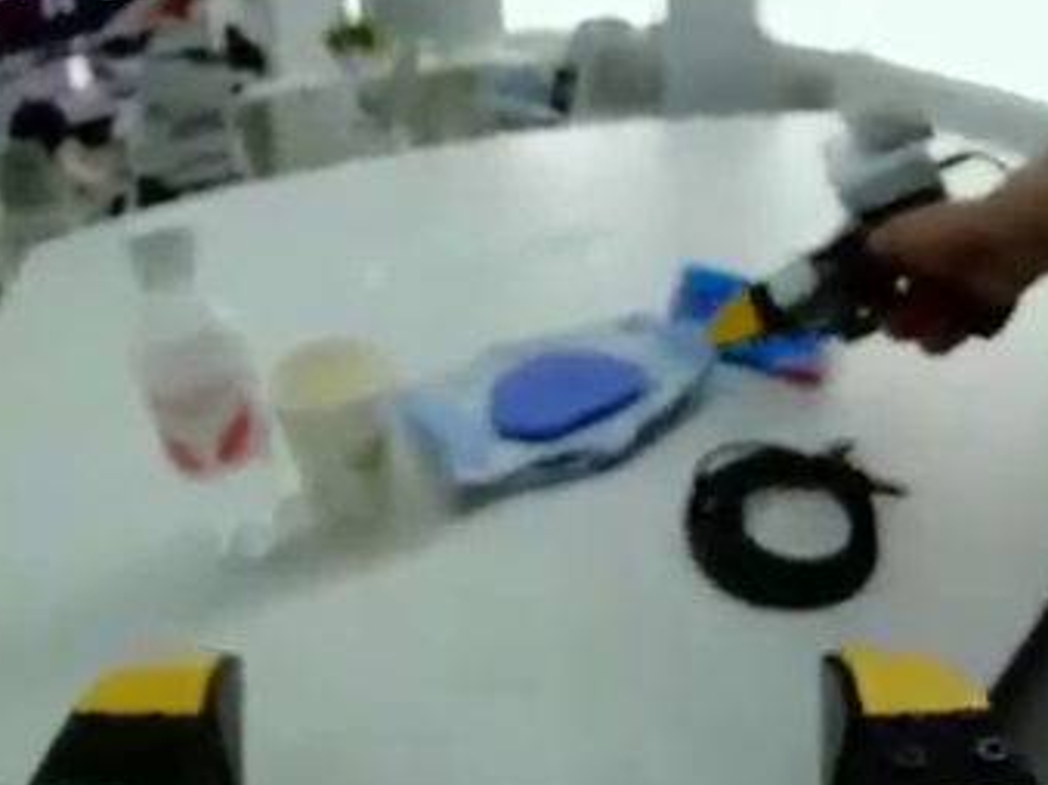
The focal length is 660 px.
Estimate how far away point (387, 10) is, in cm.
561.4
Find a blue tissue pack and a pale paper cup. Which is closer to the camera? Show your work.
Blue tissue pack: at (449, 412), depth ≈ 40.3 cm
Pale paper cup: at (332, 387), depth ≈ 31.2 cm
Compare the depths: 31.2 < 40.3
Closer: pale paper cup
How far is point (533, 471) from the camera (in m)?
0.364
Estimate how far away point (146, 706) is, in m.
0.086
